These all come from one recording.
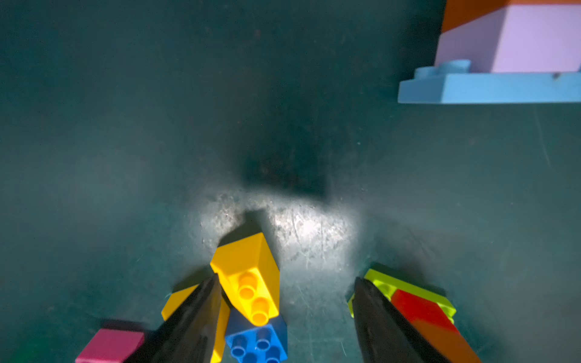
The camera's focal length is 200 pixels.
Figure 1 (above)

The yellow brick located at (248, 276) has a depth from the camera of 10 cm.
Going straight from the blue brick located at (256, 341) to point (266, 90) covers 13 cm.
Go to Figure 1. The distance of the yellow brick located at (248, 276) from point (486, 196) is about 14 cm.
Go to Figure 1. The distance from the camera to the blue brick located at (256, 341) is 12 cm.
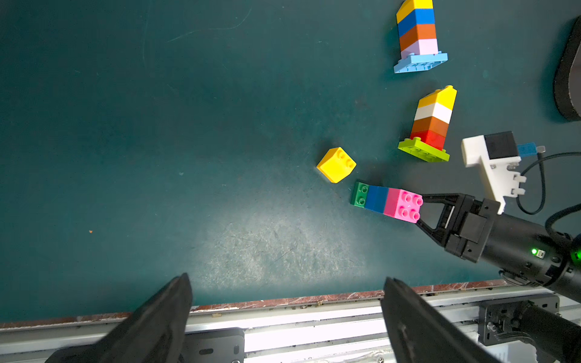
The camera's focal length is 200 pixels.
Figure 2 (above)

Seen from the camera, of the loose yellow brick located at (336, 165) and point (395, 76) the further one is point (395, 76).
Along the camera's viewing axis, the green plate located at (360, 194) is 28 cm out.
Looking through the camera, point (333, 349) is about 28 cm away.
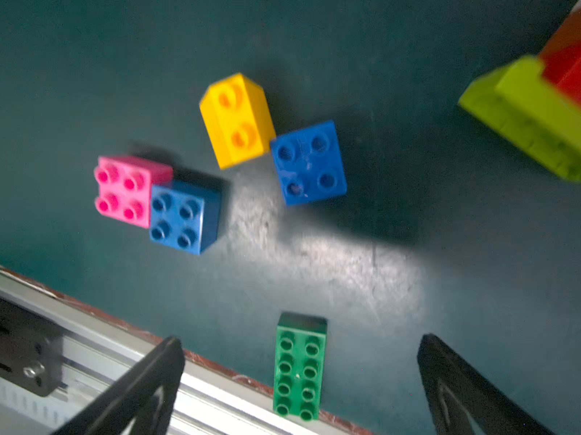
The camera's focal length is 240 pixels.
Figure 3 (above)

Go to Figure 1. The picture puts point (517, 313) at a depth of 14 cm.
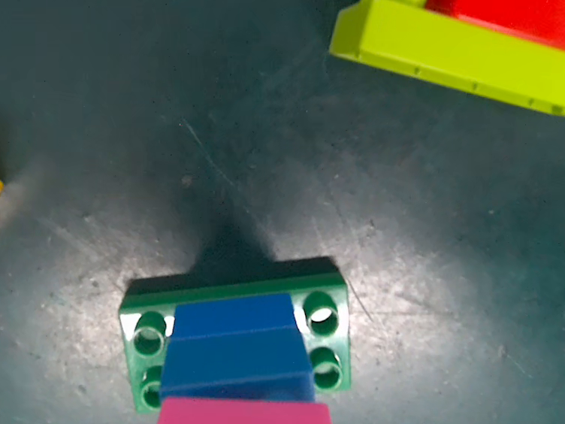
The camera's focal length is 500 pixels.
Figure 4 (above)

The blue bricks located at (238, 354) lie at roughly 11 cm from the camera.
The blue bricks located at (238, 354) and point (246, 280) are 4 cm apart.
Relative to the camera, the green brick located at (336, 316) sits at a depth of 14 cm.
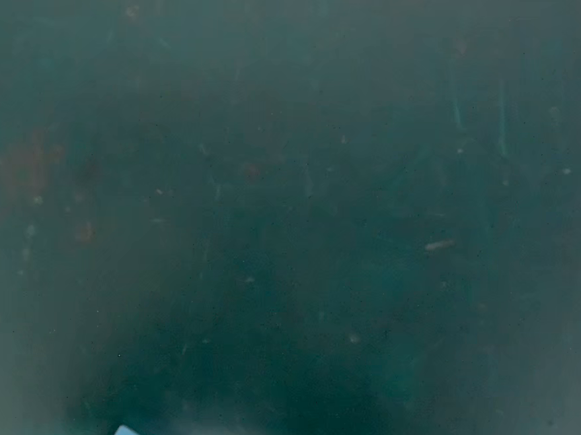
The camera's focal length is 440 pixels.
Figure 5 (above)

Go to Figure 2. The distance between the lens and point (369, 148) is 29 cm.
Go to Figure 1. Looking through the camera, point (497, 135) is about 11 cm away.
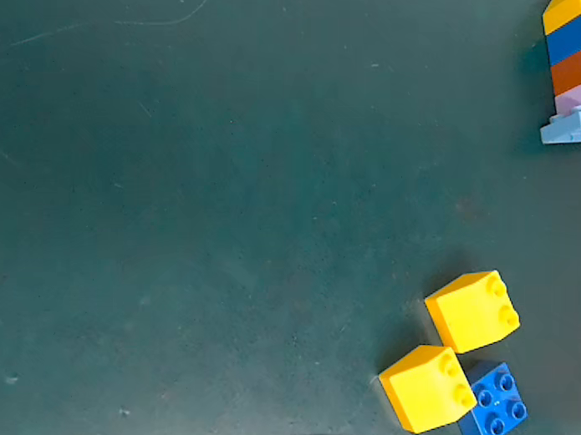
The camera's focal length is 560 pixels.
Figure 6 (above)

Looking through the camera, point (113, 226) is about 26 cm away.
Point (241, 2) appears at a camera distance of 30 cm.
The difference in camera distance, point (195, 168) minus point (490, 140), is -6 cm.
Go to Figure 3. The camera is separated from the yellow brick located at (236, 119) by 11 cm.
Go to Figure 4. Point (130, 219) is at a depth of 14 cm.
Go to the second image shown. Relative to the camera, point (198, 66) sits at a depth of 24 cm.
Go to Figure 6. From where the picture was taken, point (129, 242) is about 26 cm away.
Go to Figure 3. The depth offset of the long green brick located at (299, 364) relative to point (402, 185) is 3 cm.
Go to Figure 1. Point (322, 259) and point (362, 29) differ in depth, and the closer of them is point (362, 29).
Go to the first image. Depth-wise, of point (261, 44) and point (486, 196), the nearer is point (261, 44).
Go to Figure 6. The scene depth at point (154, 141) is 27 cm.
